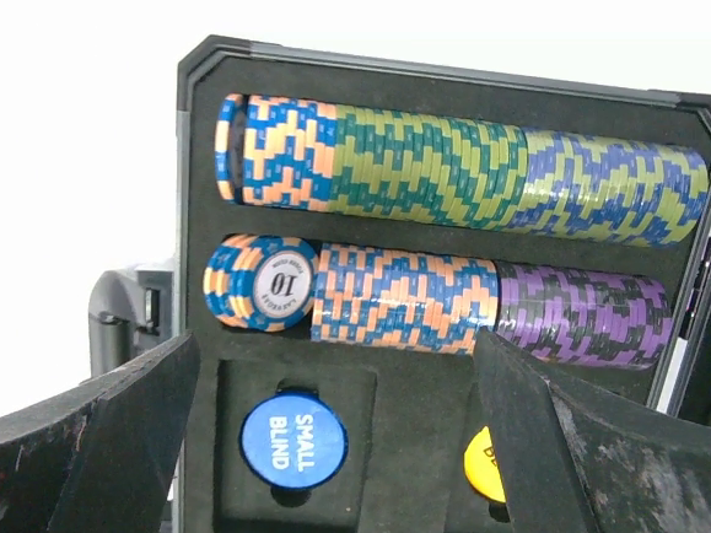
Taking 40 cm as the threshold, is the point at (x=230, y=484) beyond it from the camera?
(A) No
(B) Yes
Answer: (A)
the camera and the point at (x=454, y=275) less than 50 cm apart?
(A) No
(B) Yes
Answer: (B)
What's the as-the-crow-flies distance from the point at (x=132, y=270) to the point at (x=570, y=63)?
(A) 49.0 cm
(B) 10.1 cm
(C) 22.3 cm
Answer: (C)
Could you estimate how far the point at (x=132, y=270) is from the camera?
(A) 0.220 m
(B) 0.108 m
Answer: (A)
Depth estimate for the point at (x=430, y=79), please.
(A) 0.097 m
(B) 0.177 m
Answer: (B)
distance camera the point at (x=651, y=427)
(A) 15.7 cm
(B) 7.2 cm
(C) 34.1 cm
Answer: (B)
